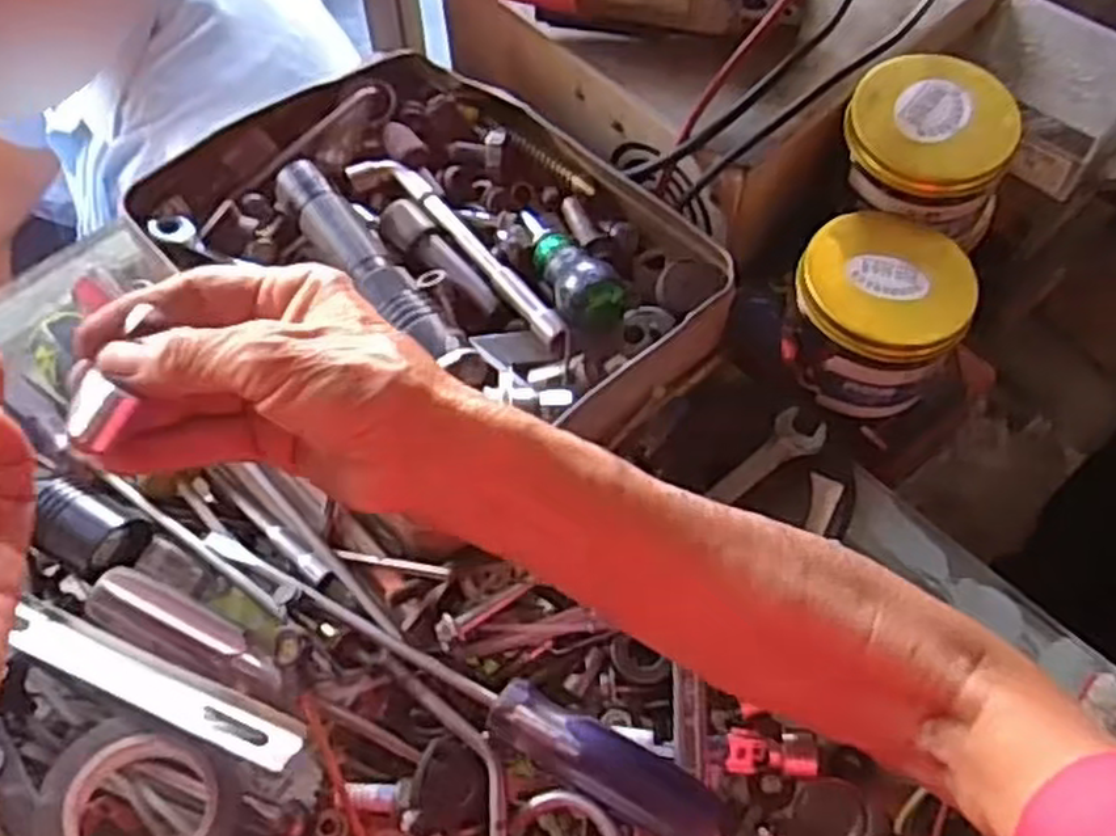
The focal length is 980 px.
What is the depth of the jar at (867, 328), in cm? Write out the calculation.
Opposite edges: (879, 211), (879, 419)
Physical size ≈ 10.2 cm
Size in the image = 419 − 211 = 208 px
Depth = focal length × physical size ÷ size in the image = 980 × 10.2 ÷ 208 = 48.1 cm
